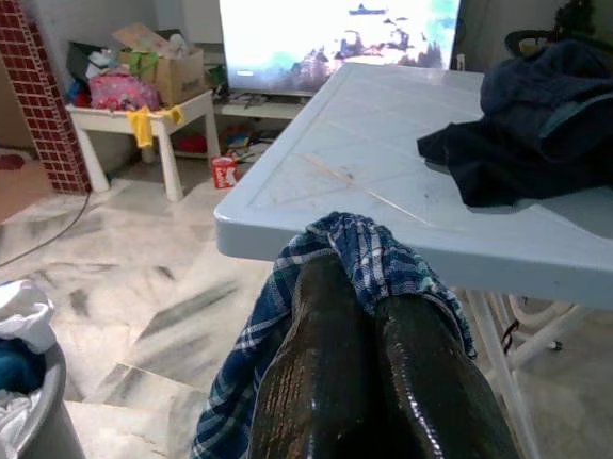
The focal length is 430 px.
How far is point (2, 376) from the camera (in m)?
0.425
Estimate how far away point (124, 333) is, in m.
1.212
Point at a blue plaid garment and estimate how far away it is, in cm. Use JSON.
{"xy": [383, 268], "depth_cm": 7.5}
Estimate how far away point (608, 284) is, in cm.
36.7
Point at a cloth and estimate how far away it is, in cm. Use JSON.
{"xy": [567, 127], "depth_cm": 40.9}
